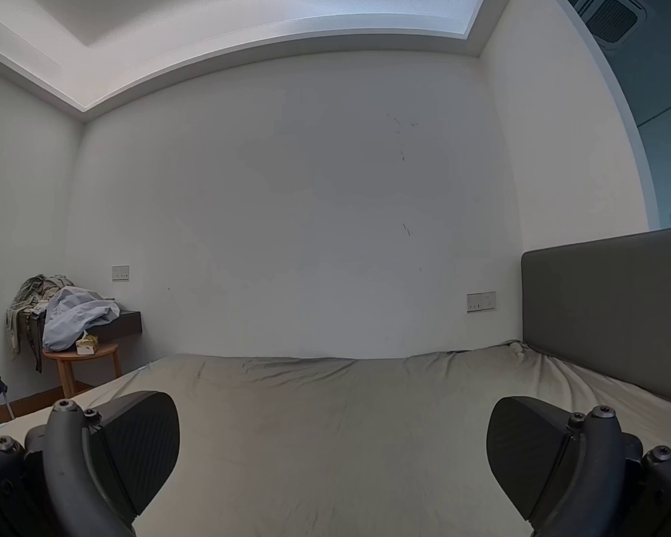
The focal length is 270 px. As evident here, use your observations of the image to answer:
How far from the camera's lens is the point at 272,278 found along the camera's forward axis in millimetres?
1389

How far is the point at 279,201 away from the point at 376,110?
0.76 metres

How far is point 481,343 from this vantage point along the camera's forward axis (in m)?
1.31

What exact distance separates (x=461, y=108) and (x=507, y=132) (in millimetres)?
308

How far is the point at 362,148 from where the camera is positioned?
1378 millimetres

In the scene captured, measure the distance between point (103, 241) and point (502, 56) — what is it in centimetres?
283.5

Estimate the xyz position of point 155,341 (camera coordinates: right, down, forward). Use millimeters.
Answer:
(-1107, 457, 1425)

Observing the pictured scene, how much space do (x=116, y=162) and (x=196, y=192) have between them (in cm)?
84.9

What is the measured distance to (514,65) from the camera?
1.01m

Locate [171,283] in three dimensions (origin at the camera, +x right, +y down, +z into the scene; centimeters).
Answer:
(-96.0, 9.3, 142.6)

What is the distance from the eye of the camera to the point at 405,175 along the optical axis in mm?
1360

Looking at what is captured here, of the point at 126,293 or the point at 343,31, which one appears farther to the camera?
the point at 126,293

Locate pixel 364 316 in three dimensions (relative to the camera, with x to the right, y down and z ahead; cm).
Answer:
(14.7, 23.9, 135.5)

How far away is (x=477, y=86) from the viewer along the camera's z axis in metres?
1.34

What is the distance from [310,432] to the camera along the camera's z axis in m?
0.68

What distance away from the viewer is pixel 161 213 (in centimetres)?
144.2

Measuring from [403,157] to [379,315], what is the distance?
2.777 ft

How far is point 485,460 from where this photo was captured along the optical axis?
1.524 ft

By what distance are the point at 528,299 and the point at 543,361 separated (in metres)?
0.36
